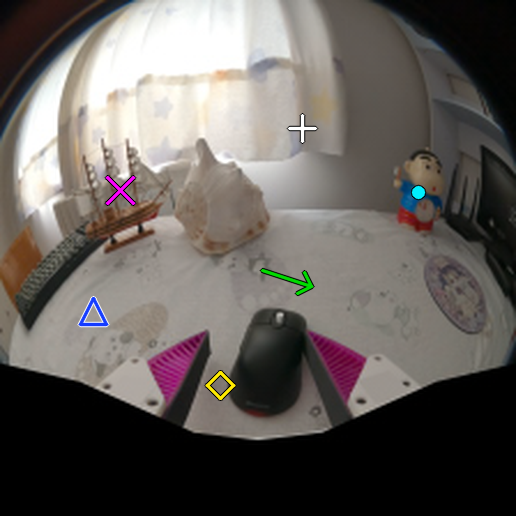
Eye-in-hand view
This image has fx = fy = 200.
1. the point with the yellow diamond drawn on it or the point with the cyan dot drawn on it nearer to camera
The point with the yellow diamond drawn on it sits closer.
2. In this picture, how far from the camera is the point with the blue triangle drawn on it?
The camera is 222 mm from the point with the blue triangle drawn on it.
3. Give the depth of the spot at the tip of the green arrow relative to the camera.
The spot at the tip of the green arrow sits about 279 mm away.
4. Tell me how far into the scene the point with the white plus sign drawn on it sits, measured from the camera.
Its depth is about 549 mm.
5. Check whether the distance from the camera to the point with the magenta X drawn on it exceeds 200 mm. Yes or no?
Yes
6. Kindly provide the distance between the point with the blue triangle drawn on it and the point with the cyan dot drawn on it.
Straight line: 711 mm.
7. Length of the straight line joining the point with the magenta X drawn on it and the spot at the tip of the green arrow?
About 404 mm.
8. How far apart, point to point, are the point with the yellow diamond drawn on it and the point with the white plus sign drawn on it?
Best guess: 694 mm.
